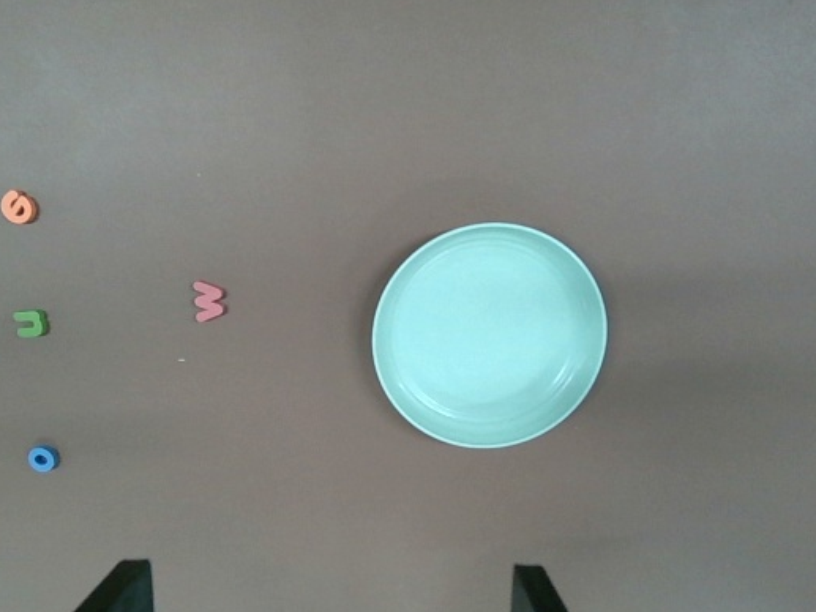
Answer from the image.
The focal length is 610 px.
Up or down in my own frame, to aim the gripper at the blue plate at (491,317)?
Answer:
Move the gripper up.
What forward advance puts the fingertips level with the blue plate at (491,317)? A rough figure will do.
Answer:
0.37 metres from the fingertips.
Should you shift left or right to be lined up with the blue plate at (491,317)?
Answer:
My answer: right.
